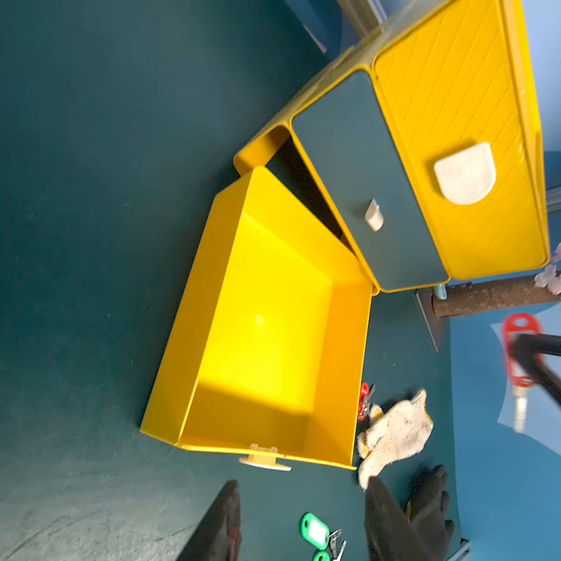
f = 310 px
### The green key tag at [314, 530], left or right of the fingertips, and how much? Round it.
1 centimeter right, approximately.

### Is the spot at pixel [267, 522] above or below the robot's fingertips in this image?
The spot at pixel [267, 522] appears below the robot's fingertips in the image.

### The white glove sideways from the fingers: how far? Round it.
14 centimeters right, roughly.

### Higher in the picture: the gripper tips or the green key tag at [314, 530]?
The gripper tips are higher in the picture.

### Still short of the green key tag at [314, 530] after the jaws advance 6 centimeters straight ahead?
yep

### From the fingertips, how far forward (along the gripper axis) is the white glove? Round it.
I'd say 26 centimeters.

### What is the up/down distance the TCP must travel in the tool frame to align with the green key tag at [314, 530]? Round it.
Roughly 26 centimeters down.

